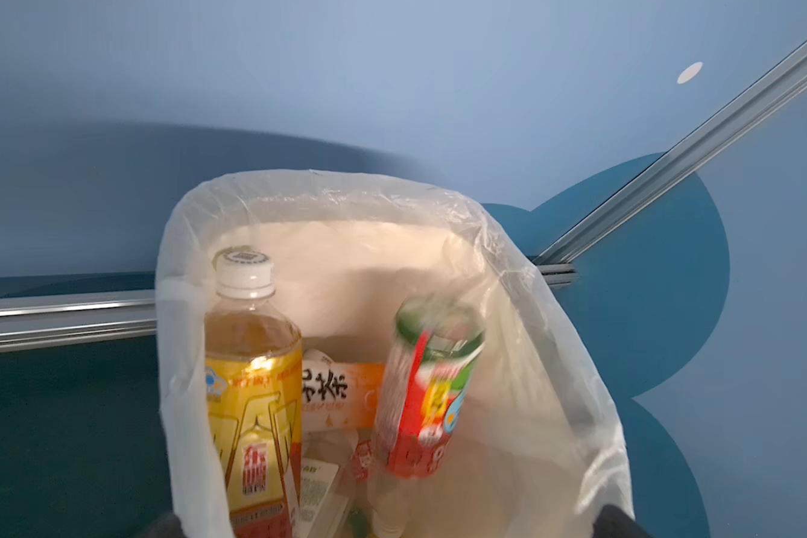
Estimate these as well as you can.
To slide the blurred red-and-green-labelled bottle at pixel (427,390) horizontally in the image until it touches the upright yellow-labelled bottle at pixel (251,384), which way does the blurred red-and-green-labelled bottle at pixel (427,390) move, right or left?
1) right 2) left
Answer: 2
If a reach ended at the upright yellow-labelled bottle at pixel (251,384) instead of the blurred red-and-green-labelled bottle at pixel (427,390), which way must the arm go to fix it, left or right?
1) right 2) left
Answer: 1
